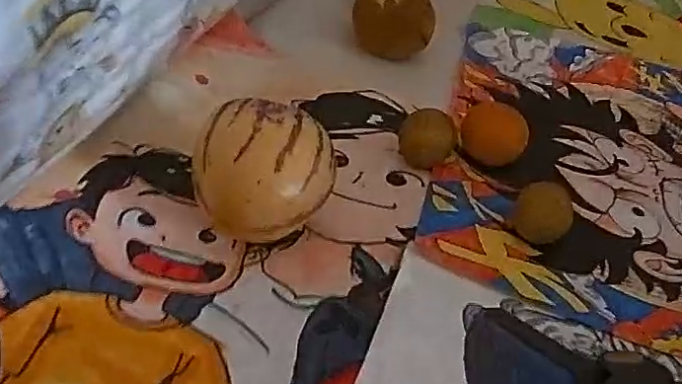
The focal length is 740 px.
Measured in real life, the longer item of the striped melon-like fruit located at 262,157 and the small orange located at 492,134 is the striped melon-like fruit.
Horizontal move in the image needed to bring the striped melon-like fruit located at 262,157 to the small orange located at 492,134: right.
